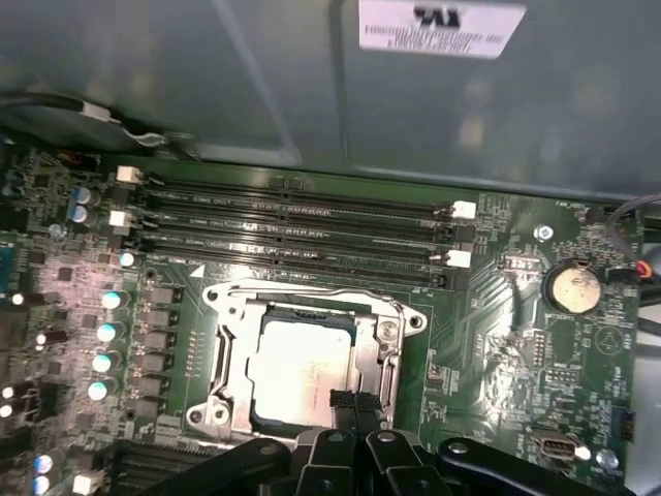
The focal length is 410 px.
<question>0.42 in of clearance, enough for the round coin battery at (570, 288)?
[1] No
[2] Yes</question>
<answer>1</answer>
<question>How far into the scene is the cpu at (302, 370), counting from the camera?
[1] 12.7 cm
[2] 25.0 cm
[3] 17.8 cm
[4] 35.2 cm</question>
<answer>3</answer>
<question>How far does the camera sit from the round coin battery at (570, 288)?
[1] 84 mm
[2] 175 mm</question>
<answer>2</answer>
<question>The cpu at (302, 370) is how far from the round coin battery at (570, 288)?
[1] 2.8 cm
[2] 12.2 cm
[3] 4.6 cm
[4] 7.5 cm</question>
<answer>2</answer>
